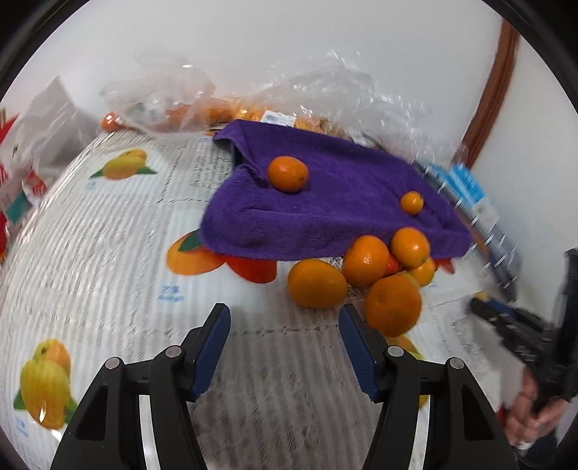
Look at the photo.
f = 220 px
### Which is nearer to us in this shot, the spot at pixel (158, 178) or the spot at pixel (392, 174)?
Between the spot at pixel (158, 178) and the spot at pixel (392, 174), the one more in the foreground is the spot at pixel (158, 178).

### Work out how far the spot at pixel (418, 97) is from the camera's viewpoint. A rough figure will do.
From the viewpoint of this photo, the spot at pixel (418, 97) is 404 millimeters away.

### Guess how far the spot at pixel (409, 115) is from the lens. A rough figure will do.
The estimated depth of the spot at pixel (409, 115) from the camera is 395 millimeters.

